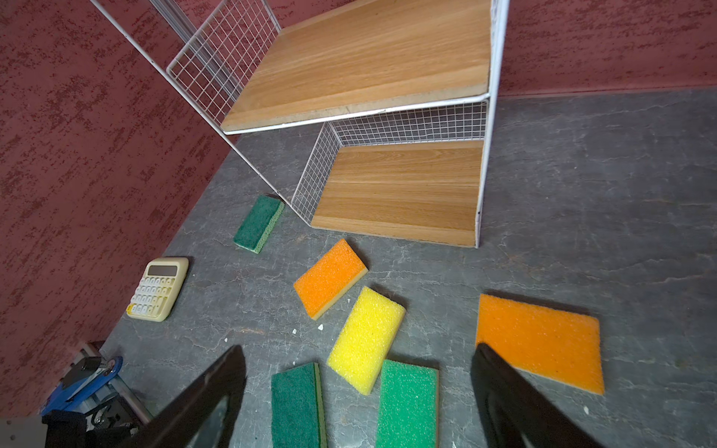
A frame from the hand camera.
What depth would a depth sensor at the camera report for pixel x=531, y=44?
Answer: 0.408 m
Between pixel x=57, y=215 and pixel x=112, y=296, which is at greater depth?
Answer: Pixel x=112, y=296
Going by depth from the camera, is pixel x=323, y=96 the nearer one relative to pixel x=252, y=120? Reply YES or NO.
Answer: YES
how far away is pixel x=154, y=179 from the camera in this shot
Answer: 0.663 m
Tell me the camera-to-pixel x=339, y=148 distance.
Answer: 0.569 m
